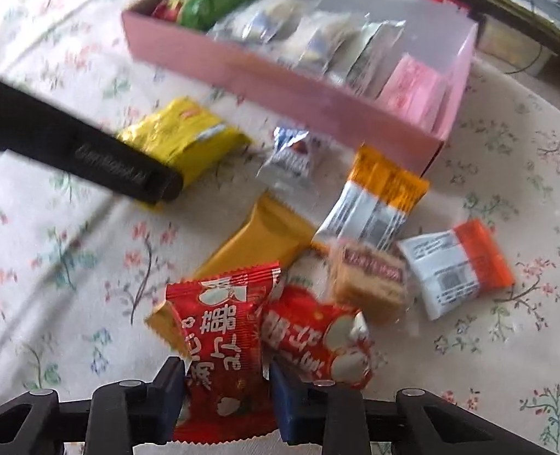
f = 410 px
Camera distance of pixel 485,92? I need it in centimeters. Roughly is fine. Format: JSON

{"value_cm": 34}

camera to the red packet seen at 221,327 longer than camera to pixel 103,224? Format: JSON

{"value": false}

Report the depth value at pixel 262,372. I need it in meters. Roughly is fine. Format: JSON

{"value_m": 0.12}

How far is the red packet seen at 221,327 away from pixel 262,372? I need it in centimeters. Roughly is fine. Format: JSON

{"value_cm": 2}

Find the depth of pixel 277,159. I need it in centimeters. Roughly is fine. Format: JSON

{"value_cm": 24}

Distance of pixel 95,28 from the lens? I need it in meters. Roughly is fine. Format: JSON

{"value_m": 0.33}

